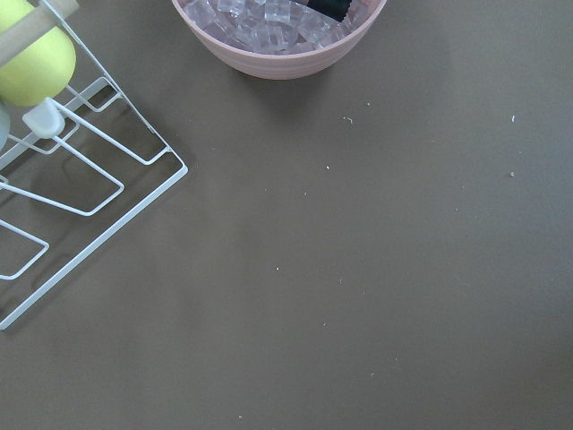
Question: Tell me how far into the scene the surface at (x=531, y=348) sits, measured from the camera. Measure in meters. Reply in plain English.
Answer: The estimated depth of the surface at (x=531, y=348) from the camera is 0.375 m.

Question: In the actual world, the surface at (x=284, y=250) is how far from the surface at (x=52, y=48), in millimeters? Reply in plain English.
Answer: The surface at (x=284, y=250) and the surface at (x=52, y=48) sit about 252 mm from each other.

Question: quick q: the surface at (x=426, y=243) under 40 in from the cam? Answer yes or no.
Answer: yes

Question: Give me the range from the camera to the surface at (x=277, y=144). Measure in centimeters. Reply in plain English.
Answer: The estimated depth of the surface at (x=277, y=144) from the camera is 41.5 cm.

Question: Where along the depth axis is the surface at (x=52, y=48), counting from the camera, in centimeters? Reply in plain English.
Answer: Looking through the camera, the surface at (x=52, y=48) is about 32.0 cm away.

